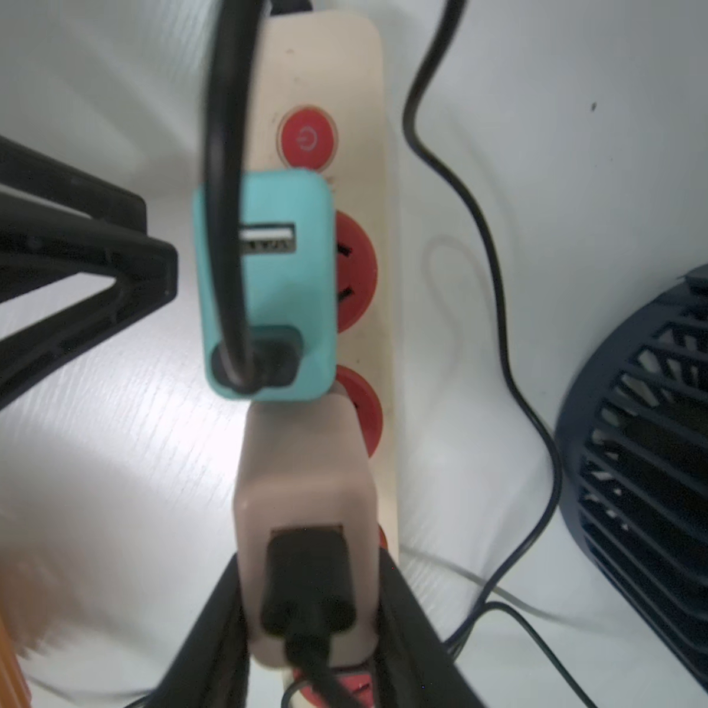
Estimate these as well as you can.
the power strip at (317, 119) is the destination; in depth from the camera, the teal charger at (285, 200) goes farther
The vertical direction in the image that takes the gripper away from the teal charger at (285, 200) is down.
